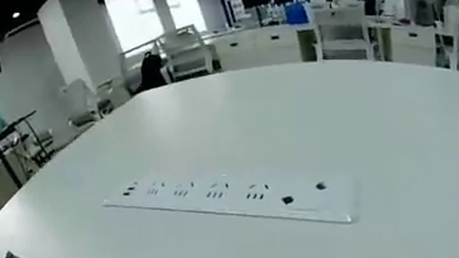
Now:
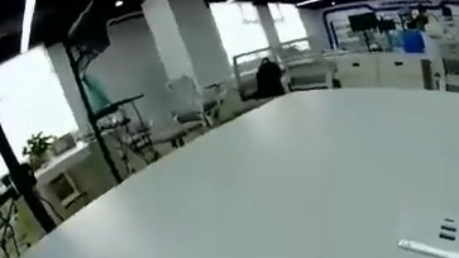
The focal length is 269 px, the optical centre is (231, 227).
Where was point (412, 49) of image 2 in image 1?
[294, 21]
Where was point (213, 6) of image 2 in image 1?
[108, 2]
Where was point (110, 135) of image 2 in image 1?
[12, 154]
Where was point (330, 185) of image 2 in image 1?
[98, 177]
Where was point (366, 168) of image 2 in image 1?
[123, 161]
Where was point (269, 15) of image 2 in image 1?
[165, 2]
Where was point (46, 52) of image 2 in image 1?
out of view
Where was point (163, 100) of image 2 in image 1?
[60, 106]
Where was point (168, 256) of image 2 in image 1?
[23, 234]
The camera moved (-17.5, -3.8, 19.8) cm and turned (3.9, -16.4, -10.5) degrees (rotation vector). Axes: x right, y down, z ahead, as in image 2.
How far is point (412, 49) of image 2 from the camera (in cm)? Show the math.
Same point in image 1: (294, 21)
Lens distortion: too large to triangulate
Depth ≈ 186.7 cm
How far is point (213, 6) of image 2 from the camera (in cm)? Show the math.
Same point in image 1: (108, 2)
Lens distortion: too large to triangulate
Depth ≈ 397.2 cm
